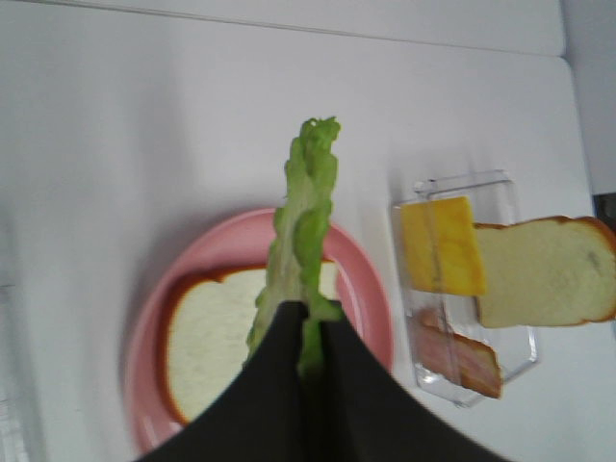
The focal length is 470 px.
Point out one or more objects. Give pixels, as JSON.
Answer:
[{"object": "leaf", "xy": [305, 231]}]

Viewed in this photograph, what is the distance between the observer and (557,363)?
1.945 ft

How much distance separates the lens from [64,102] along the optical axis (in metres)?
0.293

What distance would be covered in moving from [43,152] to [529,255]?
41.0 centimetres

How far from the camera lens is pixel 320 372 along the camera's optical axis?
0.300ft

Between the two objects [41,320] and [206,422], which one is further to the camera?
[41,320]

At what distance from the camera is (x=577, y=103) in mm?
695

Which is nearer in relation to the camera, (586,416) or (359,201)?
(359,201)

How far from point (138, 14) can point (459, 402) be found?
0.389 meters

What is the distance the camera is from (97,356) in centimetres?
28.7

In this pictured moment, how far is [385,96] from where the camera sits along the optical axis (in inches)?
18.02

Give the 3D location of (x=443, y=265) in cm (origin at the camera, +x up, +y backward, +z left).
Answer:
(-4.6, -39.8, -11.4)

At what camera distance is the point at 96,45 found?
1.010 feet

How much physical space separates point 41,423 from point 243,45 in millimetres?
286

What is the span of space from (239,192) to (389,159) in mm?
165

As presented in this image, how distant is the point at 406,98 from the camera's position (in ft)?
1.559

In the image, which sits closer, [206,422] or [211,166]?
[206,422]

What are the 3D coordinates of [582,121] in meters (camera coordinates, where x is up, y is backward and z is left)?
(0.128, -0.694, -0.400)
